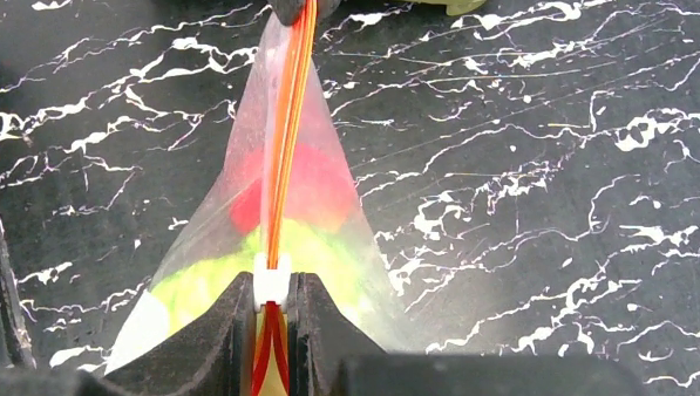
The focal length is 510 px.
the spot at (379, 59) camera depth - 45.0 centimetres
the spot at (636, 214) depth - 43.6 centimetres
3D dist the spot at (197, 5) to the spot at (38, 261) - 25.5 centimetres
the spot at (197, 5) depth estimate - 44.6 centimetres
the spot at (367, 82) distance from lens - 44.3 centimetres
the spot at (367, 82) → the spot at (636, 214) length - 24.6 centimetres
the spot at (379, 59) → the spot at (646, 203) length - 25.2 centimetres
